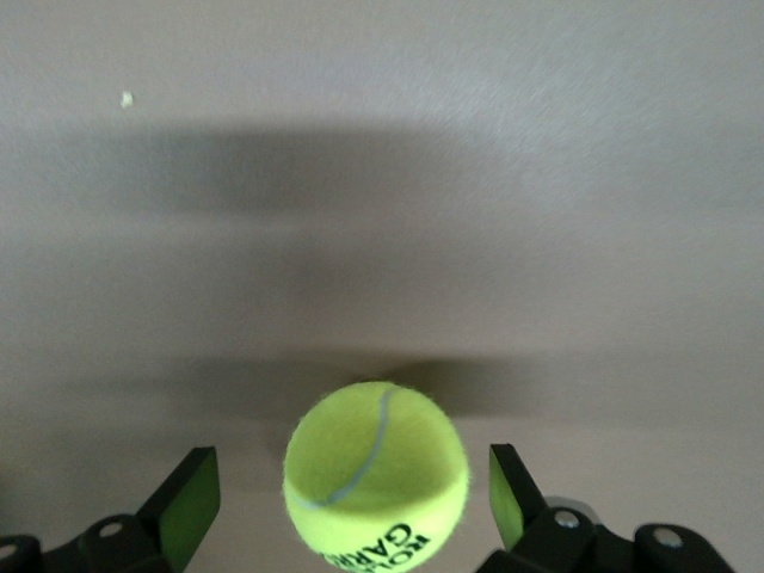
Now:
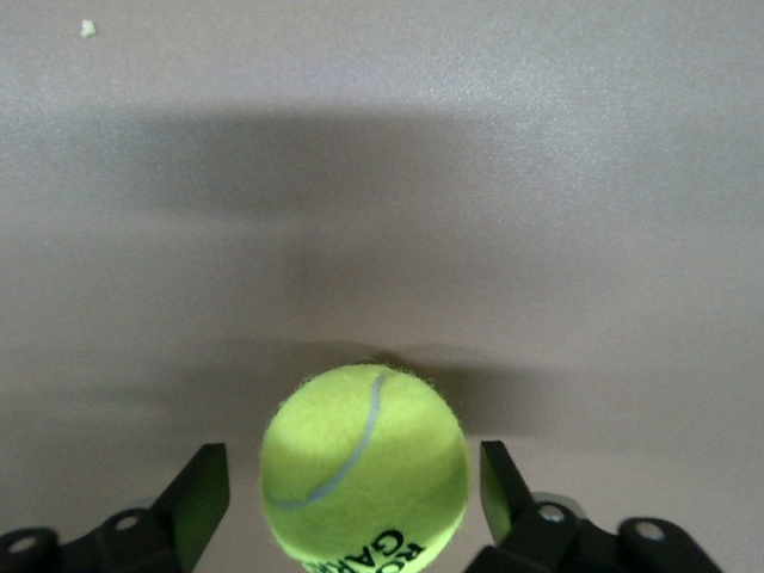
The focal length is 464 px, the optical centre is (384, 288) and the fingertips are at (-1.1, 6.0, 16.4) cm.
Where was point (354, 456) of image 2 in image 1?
[368, 462]
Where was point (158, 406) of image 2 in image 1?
[170, 407]
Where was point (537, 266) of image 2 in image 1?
[533, 264]
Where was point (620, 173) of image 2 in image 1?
[614, 175]
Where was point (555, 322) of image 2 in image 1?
[550, 314]
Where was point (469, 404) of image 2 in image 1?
[466, 390]
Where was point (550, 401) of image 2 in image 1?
[545, 386]
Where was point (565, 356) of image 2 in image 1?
[558, 344]
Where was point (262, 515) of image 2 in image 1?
[288, 515]
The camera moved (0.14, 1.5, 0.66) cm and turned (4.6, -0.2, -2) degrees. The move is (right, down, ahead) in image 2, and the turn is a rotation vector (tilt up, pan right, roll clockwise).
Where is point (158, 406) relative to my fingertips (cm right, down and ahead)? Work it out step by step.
Match in image 1: (170, 407)
Lens distortion: small
Without the rotation = (170, 407) rotated by (-4.6, 0.2, 2) degrees = (162, 440)
Shift in y = 440 - 406 = 34 px
Pixels from centre = 440 - 288 = 152 px
Depth = (focal length * move down - pixels from centre * move ahead) / shift = (464 * 1.5 - 152 * 0.66) / 34 = (696 - 100.32) / 34 = 595.68 / 34 = 17.5 cm
Right of the camera = (x - centre x) * depth / focal length = (158 - 384) * 17.5 / 464 = -8.5 cm
Down from the camera = (y - centre y) * depth / focal length = (406 - 288) * 17.5 / 464 = 4.5 cm
Offset = (right, down, depth) - fingertips = (-8.5, 4.5, 17.5) - (-1.1, 6.0, 16.4) = (-7.4, -1.5, 1.1) cm
If I closed now, would that point be between the fingertips? no
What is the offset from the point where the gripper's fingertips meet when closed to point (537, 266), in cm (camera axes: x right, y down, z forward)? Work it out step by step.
Match in image 1: (533, 264)
Lens distortion: small
Without the rotation = (533, 264) rotated by (-4.6, 0.2, 2) degrees = (535, 307)
Shift in y = 307 - 266 = 41 px
Pixels from centre = 307 - 288 = 19 px
Depth = (focal length * move down - pixels from centre * move ahead) / shift = (464 * 1.5 - 19 * 0.66) / 41 = (696 - 12.54) / 41 = 683.46 / 41 = 16.7 cm
Right of the camera = (x - centre x) * depth / focal length = (537 - 384) * 16.7 / 464 = 5.5 cm
Down from the camera = (y - centre y) * depth / focal length = (266 - 288) * 16.7 / 464 = -0.8 cm
Offset = (right, down, depth) - fingertips = (5.5, -0.8, 16.7) - (-1.1, 6.0, 16.4) = (6.6, -6.8, 0.3) cm
If I closed now, would that point be between the fingertips? no
